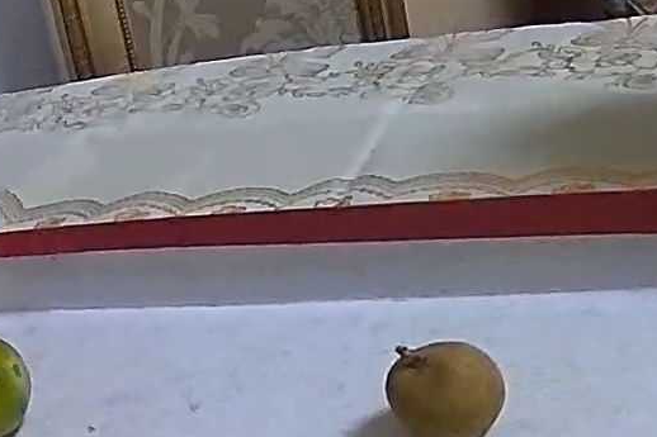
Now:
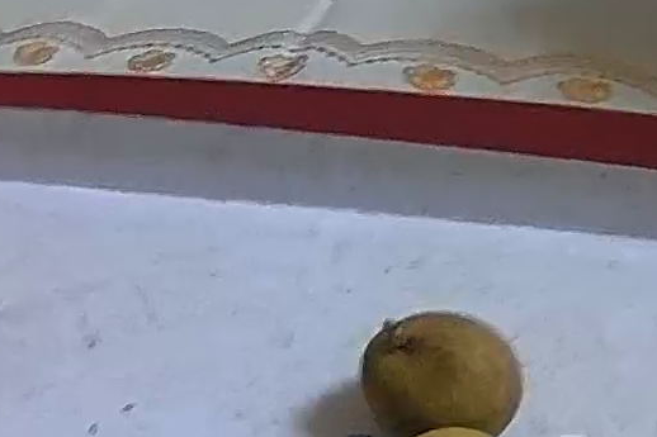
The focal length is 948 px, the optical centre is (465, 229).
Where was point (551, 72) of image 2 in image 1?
[549, 183]
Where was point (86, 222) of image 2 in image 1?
[184, 330]
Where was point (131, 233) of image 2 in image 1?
[219, 334]
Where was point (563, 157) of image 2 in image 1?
[539, 235]
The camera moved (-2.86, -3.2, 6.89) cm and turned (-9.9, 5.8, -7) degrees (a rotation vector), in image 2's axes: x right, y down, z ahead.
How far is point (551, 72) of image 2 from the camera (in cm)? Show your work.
Same point in image 1: (549, 183)
Lens distortion: small
Corrected for the turn = (549, 183) rotated by (9.9, -5.8, 7) degrees = (469, 22)
Parallax in x = 469 − 551 = -82 px
Pixels from centre = 469 − 465 = 4 px
Depth = (focal length × move right − pixels from centre × move ahead) ÷ parallax = (948 × (-2.86) − 4 × 6.89) ÷ (-82) = (-2711.28 − 27.56) ÷ (-82) = -2738.84 ÷ (-82) = 33.4 cm
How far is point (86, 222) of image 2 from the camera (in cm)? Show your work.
Same point in image 1: (184, 330)
Lens distortion: too large to triangulate
Estimated depth ≈ 24.6 cm
